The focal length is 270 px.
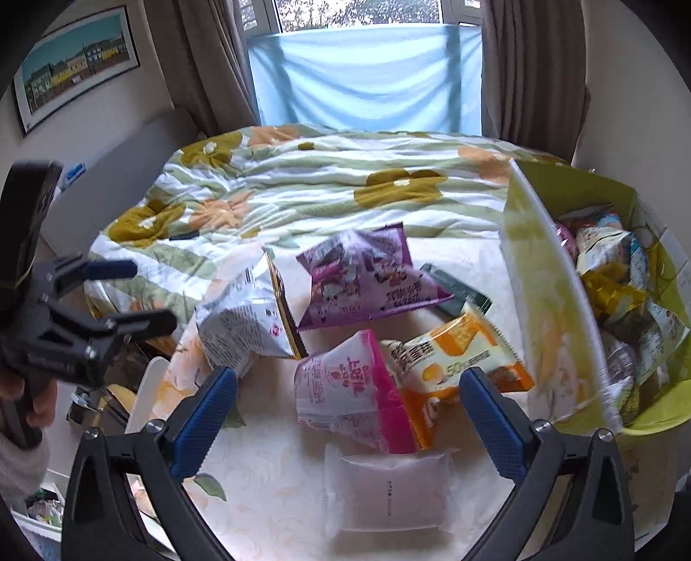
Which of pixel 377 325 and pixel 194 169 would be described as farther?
pixel 194 169

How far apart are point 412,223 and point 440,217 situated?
7.7 centimetres

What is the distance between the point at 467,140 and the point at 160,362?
4.057ft

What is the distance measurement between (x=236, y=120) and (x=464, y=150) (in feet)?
3.84

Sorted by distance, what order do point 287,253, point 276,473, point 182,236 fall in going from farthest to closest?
point 182,236
point 287,253
point 276,473

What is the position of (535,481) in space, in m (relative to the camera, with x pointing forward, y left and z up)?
(0.043, -0.050, -0.049)

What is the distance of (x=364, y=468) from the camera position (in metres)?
0.17

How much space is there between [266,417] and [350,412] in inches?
3.84

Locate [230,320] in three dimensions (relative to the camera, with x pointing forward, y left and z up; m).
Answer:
(0.223, 0.103, -0.023)

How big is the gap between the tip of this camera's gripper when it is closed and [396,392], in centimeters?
7.2

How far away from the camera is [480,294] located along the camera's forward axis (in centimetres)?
26.8

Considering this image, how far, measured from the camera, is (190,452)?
6.6cm

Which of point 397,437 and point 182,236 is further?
point 182,236

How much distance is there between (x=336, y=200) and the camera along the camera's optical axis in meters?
0.74

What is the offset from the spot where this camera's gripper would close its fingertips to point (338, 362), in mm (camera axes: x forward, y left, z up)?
(61, 6, -13)

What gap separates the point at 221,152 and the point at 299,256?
3.302ft

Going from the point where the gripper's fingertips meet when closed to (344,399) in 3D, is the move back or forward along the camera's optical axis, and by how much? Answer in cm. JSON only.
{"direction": "forward", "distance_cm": 5.6}

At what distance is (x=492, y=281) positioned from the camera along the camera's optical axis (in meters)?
0.28

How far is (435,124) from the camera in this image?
1173mm

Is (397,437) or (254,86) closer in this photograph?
(397,437)

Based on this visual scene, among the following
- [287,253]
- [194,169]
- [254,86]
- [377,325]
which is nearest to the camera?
[377,325]

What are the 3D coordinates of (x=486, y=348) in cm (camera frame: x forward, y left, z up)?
(18.1, -10.7, -4.1)

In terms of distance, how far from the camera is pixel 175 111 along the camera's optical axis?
984 mm

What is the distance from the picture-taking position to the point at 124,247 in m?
0.67

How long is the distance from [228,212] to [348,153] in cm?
47.9

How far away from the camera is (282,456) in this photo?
204mm

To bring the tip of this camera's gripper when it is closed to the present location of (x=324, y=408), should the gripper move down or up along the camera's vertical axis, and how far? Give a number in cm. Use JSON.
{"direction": "down", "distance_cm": 5.1}
